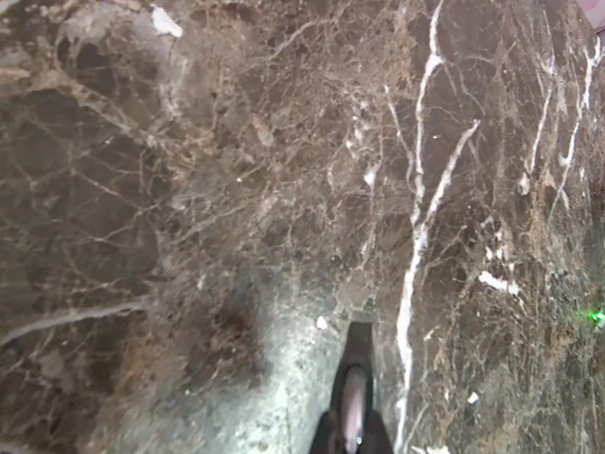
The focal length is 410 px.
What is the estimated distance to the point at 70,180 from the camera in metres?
0.13

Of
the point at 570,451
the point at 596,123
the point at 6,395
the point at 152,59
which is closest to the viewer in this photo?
the point at 6,395

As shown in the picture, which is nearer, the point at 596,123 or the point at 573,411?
the point at 573,411

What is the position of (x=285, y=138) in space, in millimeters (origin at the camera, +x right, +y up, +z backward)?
(-6, 34, -167)

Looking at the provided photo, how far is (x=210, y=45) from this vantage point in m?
0.15

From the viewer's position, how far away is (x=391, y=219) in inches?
7.54

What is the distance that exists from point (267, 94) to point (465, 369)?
0.524 feet

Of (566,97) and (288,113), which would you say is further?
(566,97)

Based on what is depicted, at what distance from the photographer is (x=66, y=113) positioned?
130 millimetres

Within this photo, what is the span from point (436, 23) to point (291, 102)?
0.12 metres

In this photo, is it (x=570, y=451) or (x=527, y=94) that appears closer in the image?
(x=570, y=451)

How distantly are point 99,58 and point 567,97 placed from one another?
0.34m

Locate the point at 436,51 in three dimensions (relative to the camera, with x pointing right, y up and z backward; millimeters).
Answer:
(79, 97, -226)

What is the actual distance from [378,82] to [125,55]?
0.11 metres

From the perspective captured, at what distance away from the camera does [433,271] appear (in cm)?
20.2

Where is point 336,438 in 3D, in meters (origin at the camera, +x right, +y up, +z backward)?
(0.007, -0.040, -0.084)

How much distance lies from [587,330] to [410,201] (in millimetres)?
189

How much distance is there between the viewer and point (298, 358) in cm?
15.9

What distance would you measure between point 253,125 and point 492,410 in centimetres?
18.4

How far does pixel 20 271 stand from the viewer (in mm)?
120

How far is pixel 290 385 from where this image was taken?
6.14 inches

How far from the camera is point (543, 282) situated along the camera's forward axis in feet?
0.83

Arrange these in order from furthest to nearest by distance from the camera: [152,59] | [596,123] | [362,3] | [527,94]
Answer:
[596,123] > [527,94] > [362,3] > [152,59]
